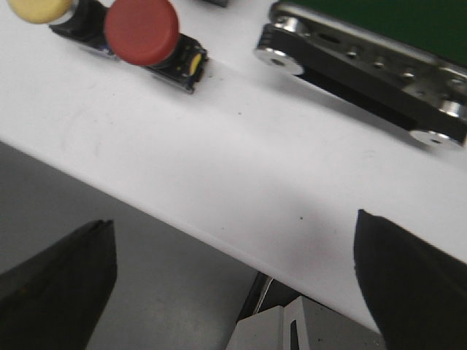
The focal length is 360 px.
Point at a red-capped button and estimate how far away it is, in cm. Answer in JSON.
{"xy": [141, 27], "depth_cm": 17.8}
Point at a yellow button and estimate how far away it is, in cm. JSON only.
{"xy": [34, 11], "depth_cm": 18.4}
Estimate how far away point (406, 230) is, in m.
0.093
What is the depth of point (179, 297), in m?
1.034
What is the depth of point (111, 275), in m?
0.103
